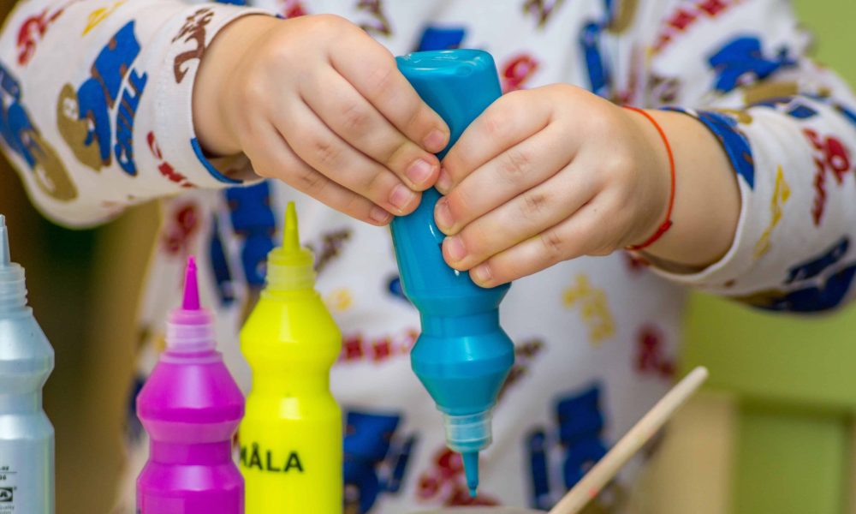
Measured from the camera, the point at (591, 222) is 18.7 in away.
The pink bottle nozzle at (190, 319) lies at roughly 18.3 in from the camera.
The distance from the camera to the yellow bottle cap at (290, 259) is 18.8 in.
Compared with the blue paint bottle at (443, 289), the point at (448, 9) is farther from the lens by 8.5 in.
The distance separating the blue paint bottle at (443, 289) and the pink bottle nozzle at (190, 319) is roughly 3.0 in.
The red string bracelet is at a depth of 20.6 in.
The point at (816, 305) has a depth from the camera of 26.0 in.
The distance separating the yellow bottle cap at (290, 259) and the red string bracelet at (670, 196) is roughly 5.2 in.
